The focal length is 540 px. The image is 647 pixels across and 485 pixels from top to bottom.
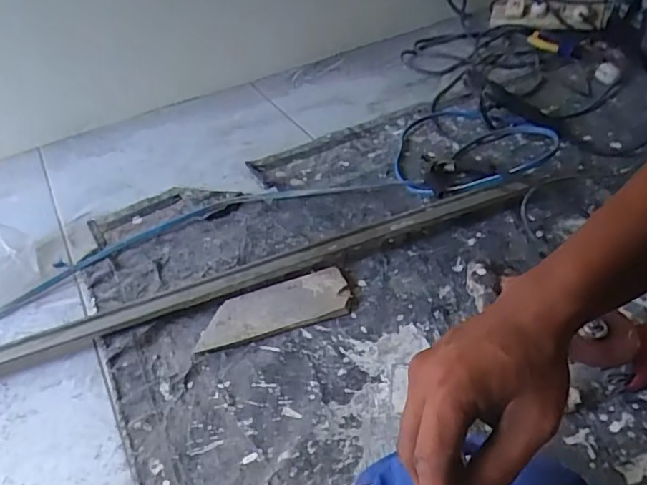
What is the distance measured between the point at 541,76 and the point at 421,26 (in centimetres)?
41.8

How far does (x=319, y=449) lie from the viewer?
584 mm

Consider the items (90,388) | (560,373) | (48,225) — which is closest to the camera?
(560,373)

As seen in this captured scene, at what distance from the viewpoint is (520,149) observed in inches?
39.41

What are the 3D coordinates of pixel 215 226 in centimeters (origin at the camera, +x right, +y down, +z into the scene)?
(-18.0, -2.7, 88.6)

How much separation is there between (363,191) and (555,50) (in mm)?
635

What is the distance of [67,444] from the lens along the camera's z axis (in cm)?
60.7

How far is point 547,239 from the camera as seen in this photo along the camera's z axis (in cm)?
80.6

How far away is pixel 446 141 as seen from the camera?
103.1 cm

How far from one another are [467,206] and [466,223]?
31 mm

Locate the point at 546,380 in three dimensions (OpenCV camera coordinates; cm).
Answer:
(11.9, 7.4, 29.7)

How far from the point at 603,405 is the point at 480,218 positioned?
0.33 meters

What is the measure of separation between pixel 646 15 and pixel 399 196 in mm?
709

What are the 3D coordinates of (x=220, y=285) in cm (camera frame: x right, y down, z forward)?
(-14.4, 5.9, 73.9)

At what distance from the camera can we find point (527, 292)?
33.8 centimetres

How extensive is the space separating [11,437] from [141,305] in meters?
0.22

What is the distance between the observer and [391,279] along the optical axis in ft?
2.53

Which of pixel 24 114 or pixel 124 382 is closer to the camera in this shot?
pixel 124 382

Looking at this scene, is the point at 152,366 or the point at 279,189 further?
the point at 279,189

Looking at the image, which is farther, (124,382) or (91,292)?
(91,292)

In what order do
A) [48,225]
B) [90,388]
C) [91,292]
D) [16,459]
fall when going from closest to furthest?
[16,459], [90,388], [91,292], [48,225]

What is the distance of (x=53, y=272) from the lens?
32.41 inches

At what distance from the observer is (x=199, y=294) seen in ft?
2.39
